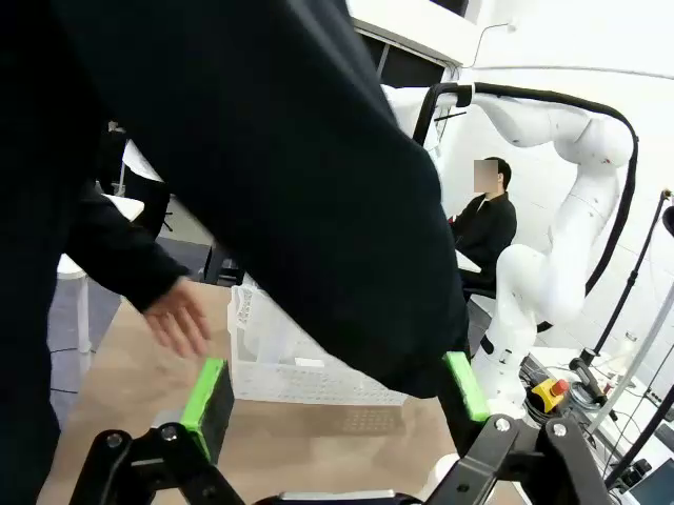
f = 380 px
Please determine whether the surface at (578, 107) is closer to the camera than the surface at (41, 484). no
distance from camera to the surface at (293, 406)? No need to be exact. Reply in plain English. The depth of the surface at (293, 406) is 510 mm.
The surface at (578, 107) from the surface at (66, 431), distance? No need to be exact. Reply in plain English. The surface at (578, 107) and the surface at (66, 431) are 930 mm apart.
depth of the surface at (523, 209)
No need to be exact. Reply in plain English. The camera is separated from the surface at (523, 209) by 3215 mm.
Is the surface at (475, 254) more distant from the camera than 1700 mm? yes
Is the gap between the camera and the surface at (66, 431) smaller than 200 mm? no
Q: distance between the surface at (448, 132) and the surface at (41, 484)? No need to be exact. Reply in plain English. The surface at (448, 132) and the surface at (41, 484) sit about 4907 mm from each other.
